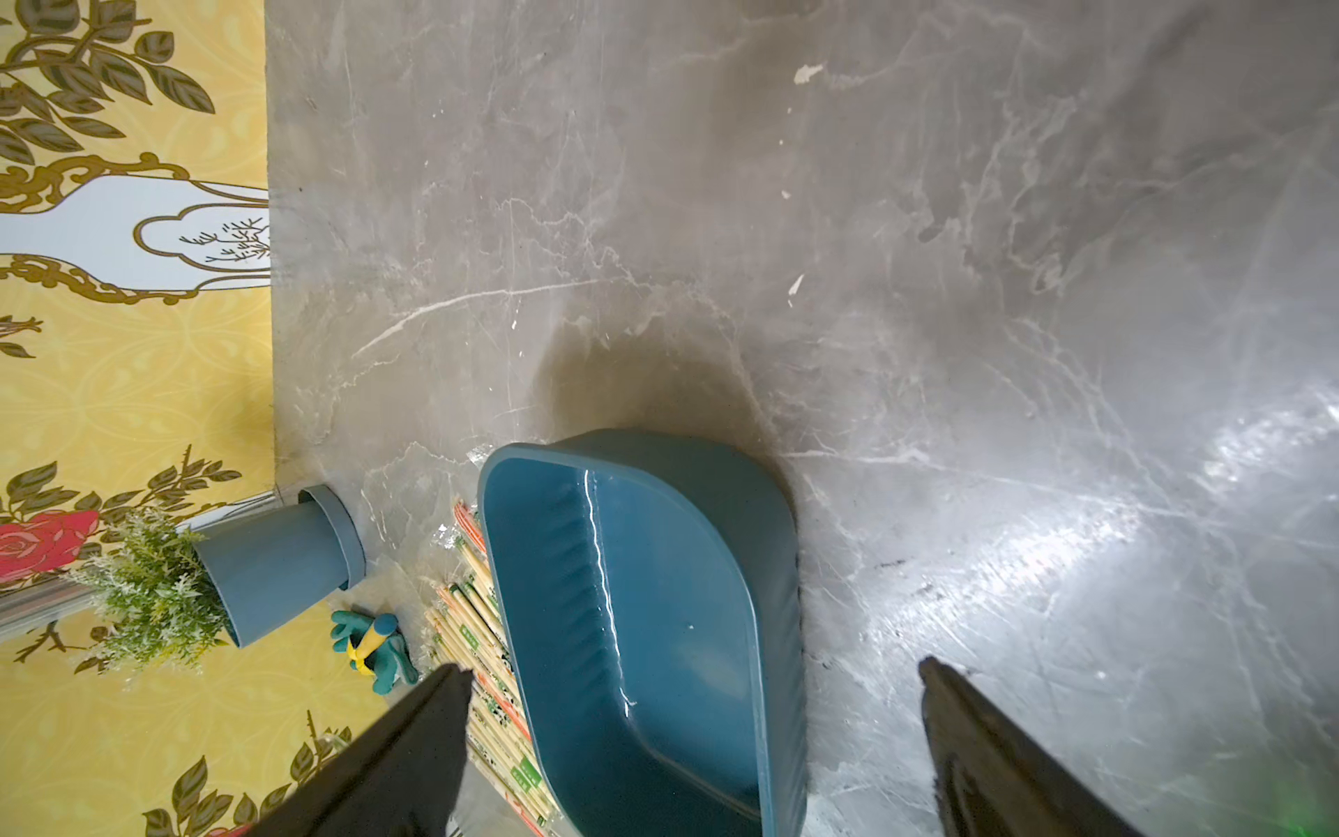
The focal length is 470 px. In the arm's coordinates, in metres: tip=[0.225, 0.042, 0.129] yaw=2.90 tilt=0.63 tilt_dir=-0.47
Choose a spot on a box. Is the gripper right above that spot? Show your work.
Box: pixel (653, 616)
Going straight down, the gripper lands at: (860, 463)
Error right in the image ≈ -0.105 m
Error up in the image ≈ -0.118 m
Image right, in the arm's axes = (cos(yaw), sin(yaw)) = (cos(2.90), sin(2.90)) = (-0.971, 0.239)
Image up, in the arm's axes = (-sin(yaw), cos(yaw)) = (-0.239, -0.971)
Move = error right × image right + error up × image up = -0.105 × (-0.971, 0.239) + (-0.118) × (-0.239, -0.971) = (0.130, 0.089) m
Target = tip + move = (0.225, 0.042) + (0.130, 0.089) = (0.355, 0.131) m
Distance to move = √(0.130² + 0.089²) = 0.158 m
Lined up (within 0.02 m)? 0.158 ≥ 0.02, so no
